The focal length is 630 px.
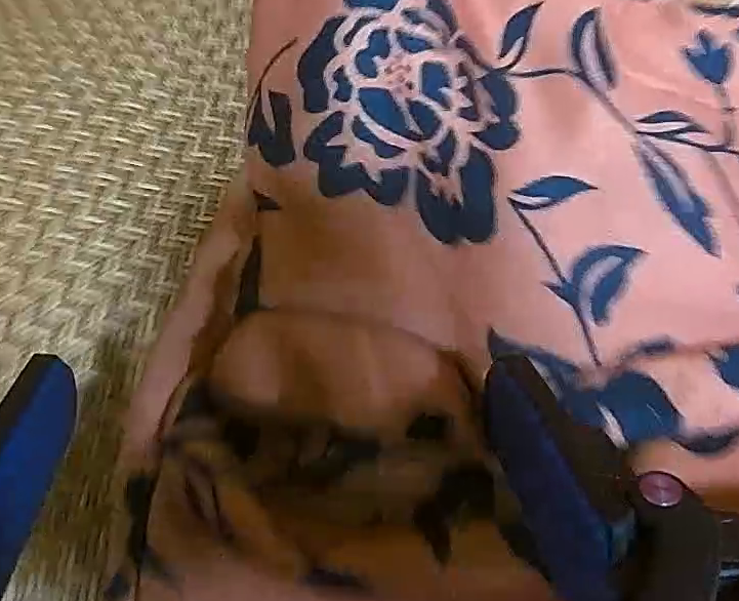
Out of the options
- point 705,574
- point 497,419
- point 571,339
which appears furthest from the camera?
point 571,339

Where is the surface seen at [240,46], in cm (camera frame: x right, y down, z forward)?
(-4.7, -9.4, 21.6)

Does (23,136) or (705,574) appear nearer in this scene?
(705,574)

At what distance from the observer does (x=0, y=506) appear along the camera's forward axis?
76 millimetres

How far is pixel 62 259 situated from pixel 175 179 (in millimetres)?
45

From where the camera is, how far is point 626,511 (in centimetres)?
7.9

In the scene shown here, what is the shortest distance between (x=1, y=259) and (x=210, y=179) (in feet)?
0.239

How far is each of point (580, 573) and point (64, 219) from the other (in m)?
0.174

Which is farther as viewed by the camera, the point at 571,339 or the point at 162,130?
the point at 162,130

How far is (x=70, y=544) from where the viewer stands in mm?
140

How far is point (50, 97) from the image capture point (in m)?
0.204

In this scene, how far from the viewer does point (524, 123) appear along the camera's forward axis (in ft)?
0.540

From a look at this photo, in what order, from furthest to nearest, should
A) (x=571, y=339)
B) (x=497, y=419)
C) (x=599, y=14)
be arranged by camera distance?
1. (x=599, y=14)
2. (x=571, y=339)
3. (x=497, y=419)

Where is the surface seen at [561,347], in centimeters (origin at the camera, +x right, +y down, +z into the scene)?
(4.5, 1.2, 14.3)

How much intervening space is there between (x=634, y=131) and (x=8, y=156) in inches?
8.11

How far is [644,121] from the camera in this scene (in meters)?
0.165

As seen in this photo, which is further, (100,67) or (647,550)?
(100,67)

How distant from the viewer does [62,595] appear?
5.27 inches

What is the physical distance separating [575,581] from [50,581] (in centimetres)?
12.5

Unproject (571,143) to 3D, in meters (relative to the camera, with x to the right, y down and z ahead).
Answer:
(0.056, -0.041, 0.162)

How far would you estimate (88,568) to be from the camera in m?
0.138

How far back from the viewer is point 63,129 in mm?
197

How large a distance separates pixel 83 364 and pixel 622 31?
19.3cm
